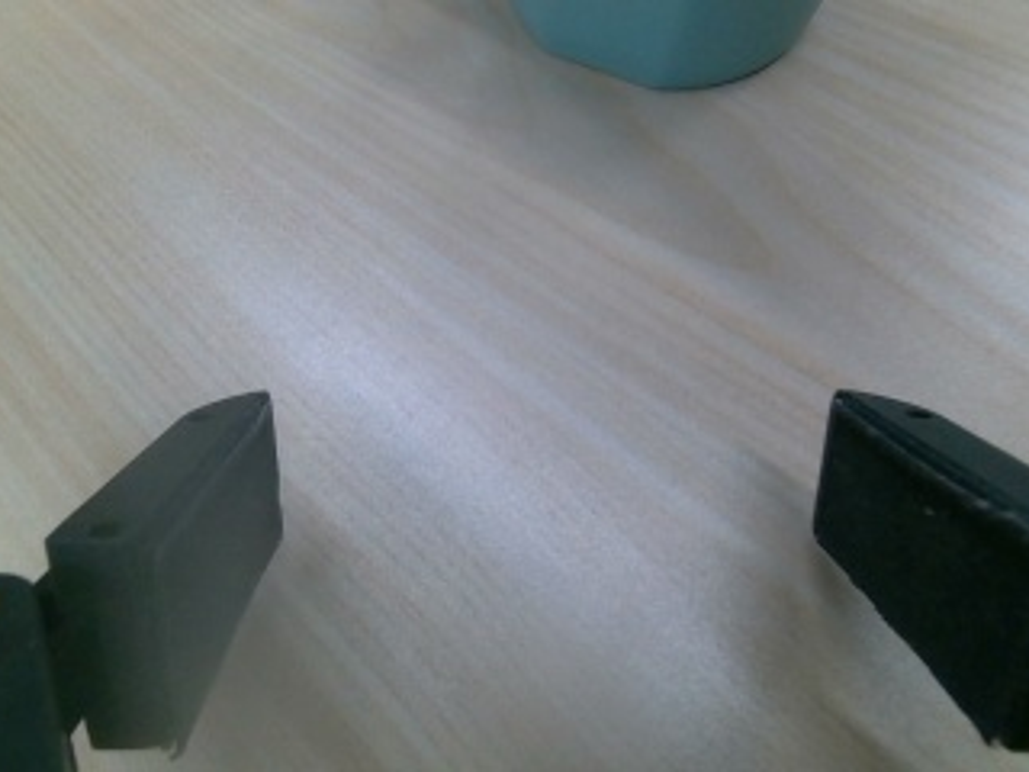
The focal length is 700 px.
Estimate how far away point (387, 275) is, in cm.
13.3
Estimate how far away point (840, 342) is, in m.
0.123
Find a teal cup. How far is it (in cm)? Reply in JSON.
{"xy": [673, 43], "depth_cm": 14.2}
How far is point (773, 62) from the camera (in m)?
0.155
